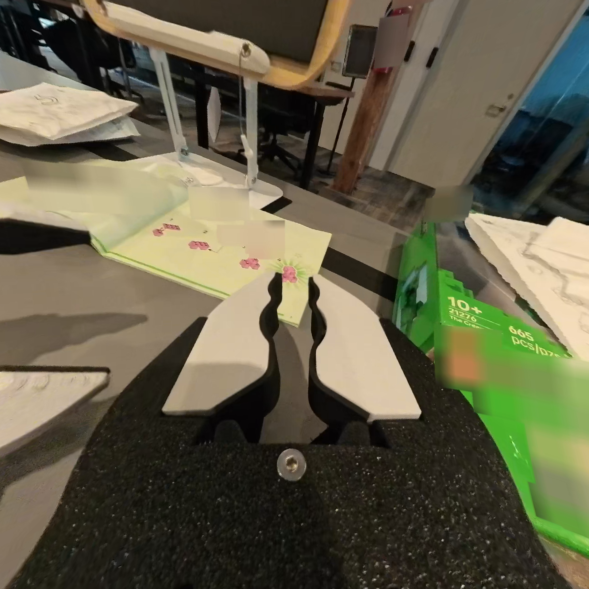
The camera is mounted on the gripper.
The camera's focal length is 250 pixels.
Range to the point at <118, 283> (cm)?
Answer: 21.6 centimetres.
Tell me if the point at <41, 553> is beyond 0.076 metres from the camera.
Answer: Nope.
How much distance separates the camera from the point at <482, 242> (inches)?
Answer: 8.7 inches.
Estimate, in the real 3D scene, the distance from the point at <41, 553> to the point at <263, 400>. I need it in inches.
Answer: 1.8 inches.
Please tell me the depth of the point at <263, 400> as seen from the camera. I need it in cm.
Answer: 7.1 centimetres.
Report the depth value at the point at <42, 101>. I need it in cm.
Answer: 36.5 centimetres.
